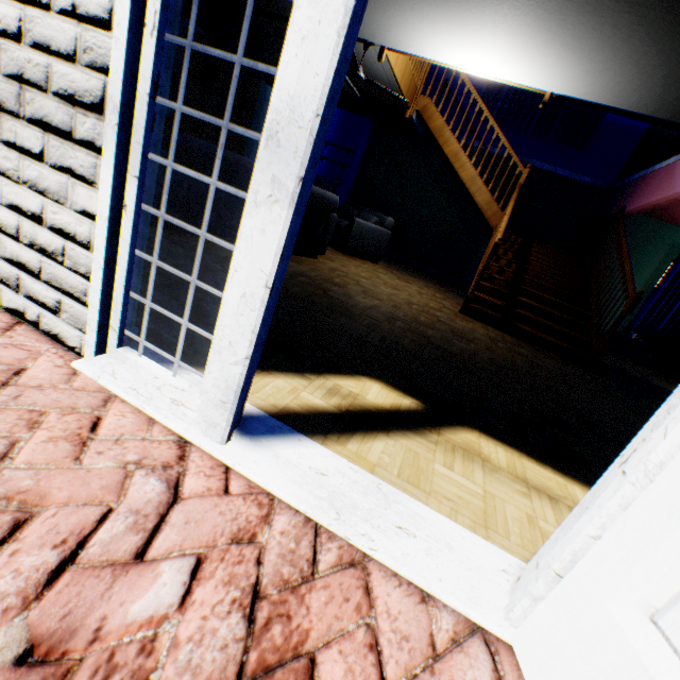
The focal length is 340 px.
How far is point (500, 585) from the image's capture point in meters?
1.15

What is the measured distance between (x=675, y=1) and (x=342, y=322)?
3638mm

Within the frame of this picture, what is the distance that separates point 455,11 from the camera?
3766 millimetres

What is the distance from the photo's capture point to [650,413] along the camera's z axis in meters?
4.12

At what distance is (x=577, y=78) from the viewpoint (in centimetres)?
409

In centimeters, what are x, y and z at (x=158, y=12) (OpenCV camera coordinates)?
(-54, -97, 101)

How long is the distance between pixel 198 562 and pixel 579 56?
18.1 ft

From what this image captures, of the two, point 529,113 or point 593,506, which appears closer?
point 593,506

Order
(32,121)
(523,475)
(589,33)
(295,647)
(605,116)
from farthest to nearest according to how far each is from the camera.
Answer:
(605,116)
(589,33)
(523,475)
(32,121)
(295,647)

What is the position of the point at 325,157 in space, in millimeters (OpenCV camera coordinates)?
(-411, -5225, 9750)

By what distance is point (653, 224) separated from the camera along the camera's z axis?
838 centimetres

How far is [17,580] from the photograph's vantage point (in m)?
0.81

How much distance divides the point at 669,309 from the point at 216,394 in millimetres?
11305

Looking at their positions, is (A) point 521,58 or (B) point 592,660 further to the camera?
(A) point 521,58

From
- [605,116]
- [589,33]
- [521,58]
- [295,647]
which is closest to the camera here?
[295,647]

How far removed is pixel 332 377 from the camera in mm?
2068

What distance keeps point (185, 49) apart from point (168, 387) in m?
9.18

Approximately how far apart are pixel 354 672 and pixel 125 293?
1.44m

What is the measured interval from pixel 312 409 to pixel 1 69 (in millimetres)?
1773

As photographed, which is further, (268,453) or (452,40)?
(452,40)

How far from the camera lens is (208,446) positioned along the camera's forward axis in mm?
1245

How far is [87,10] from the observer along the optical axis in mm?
1049

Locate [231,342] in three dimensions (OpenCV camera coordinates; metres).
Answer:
(-0.36, 0.01, 1.13)
